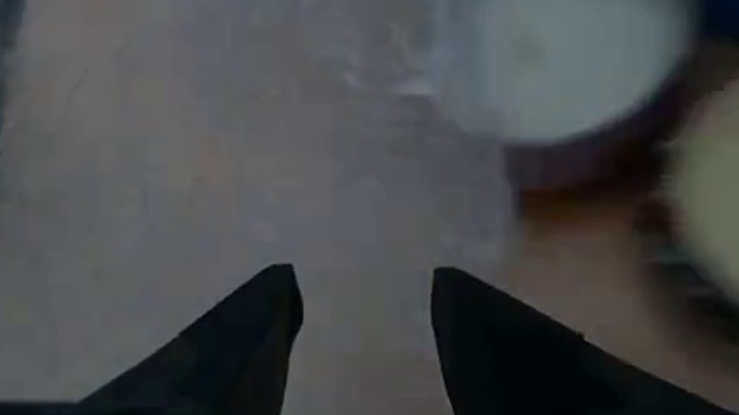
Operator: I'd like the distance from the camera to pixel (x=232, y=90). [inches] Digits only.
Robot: 6.9
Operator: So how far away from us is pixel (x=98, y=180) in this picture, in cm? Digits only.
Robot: 18.0
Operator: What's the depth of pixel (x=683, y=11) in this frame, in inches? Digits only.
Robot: 5.7
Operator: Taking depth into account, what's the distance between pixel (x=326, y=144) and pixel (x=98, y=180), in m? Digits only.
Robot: 0.082
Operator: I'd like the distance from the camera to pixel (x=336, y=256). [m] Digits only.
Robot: 0.149
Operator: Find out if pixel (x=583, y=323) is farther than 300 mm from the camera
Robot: No.
